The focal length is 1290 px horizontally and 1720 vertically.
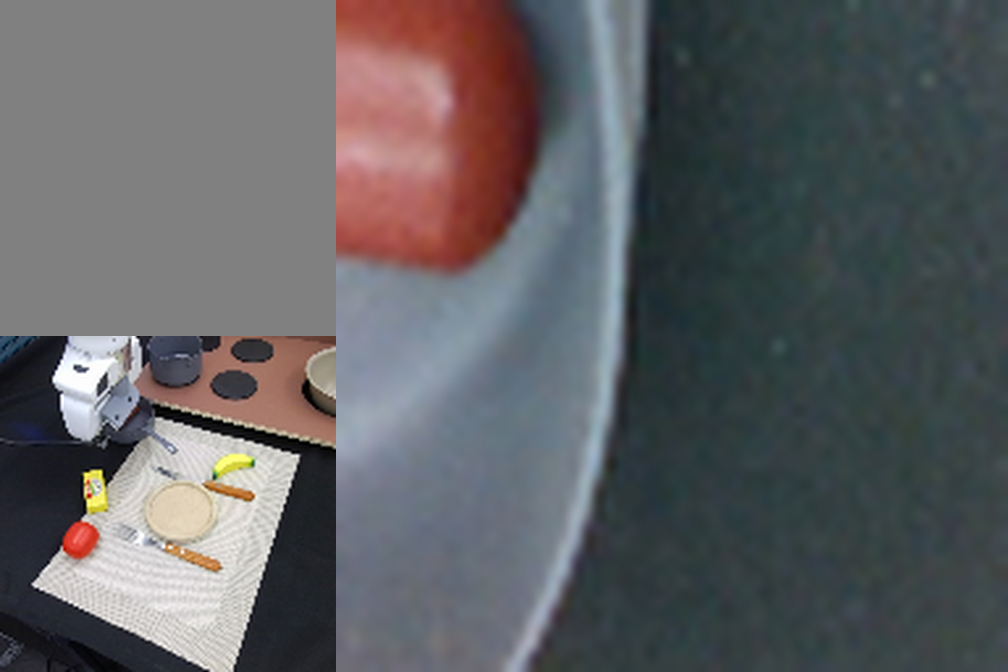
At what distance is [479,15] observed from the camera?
113 millimetres

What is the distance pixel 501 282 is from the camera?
131mm

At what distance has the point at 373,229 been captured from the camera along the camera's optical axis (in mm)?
117

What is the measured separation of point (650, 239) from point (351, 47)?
0.105 feet

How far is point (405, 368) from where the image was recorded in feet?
0.45

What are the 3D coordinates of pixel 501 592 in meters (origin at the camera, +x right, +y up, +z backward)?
(-0.016, -0.018, -0.121)

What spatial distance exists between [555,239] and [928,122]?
3.7 cm

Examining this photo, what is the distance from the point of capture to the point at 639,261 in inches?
5.07

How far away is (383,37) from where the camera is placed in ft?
0.37

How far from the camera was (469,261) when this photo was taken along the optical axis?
0.396 feet

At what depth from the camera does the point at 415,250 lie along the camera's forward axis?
118 mm

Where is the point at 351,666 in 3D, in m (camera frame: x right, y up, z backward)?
(-0.032, -0.025, -0.132)

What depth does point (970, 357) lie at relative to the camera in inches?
5.29

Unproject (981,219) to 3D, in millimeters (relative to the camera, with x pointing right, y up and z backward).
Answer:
(30, 9, -128)
